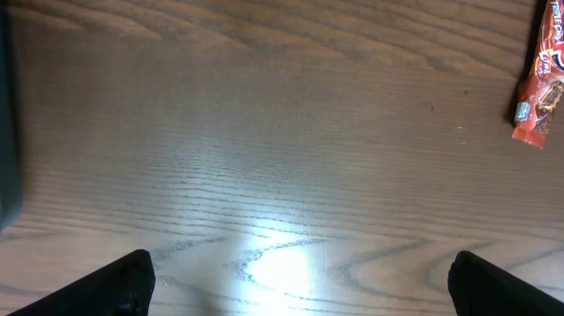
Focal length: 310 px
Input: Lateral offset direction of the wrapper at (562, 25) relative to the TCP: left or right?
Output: The wrapper at (562, 25) is positioned to the gripper's right.
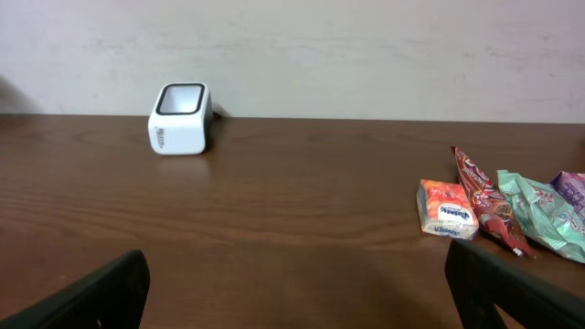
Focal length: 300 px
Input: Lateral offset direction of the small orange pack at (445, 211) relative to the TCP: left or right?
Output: The small orange pack at (445, 211) is positioned to the gripper's right.
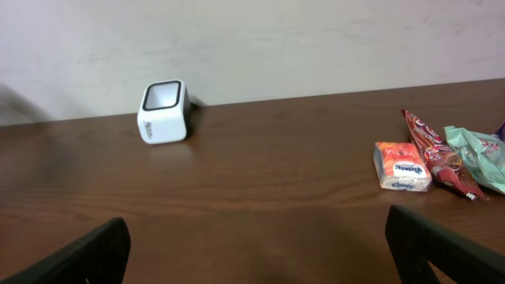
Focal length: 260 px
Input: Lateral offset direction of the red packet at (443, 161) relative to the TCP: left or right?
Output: The red packet at (443, 161) is positioned to the gripper's right.
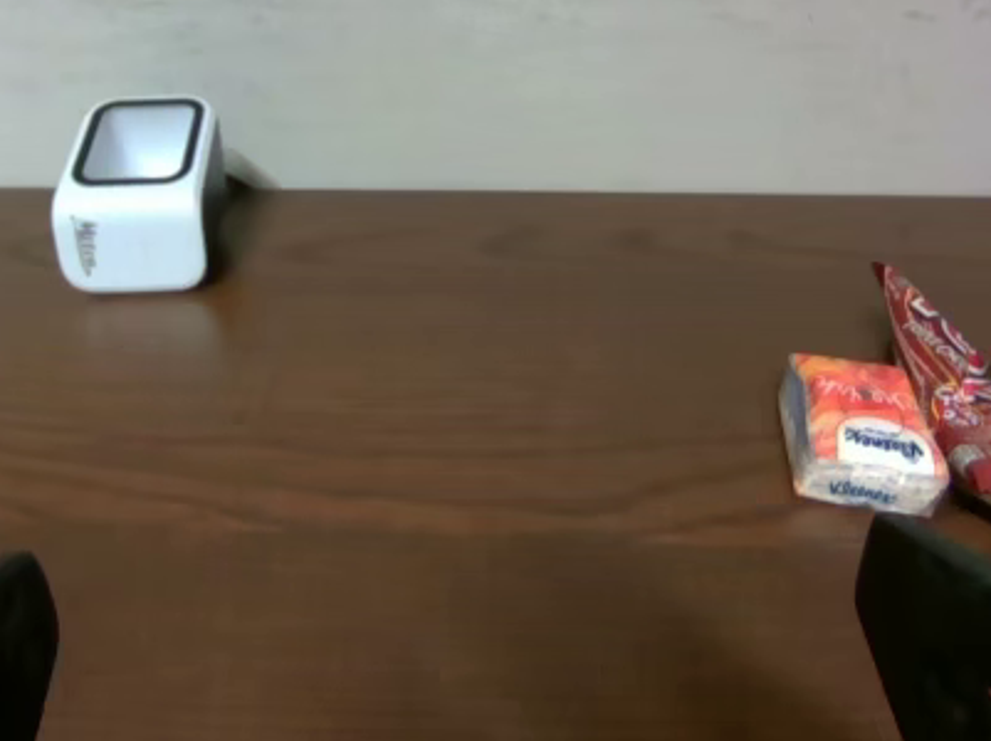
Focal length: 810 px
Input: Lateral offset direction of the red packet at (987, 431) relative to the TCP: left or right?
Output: The red packet at (987, 431) is positioned to the gripper's right.
